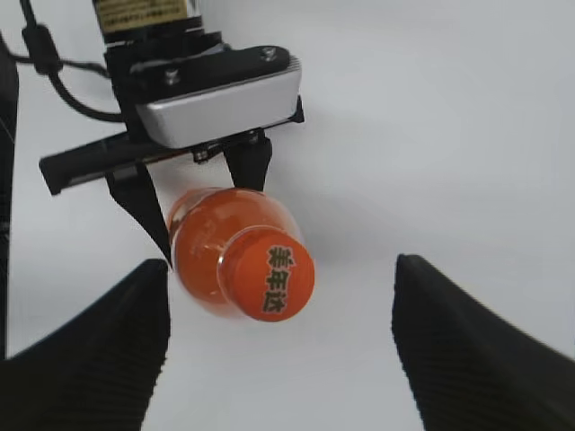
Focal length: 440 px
The cap at (269, 274): how far in front of the fingers, along the direction the hand points? -> 2.0 cm.
side-to-side offset of the cap at (269, 274) from fingertips -> Left 0.5 cm.
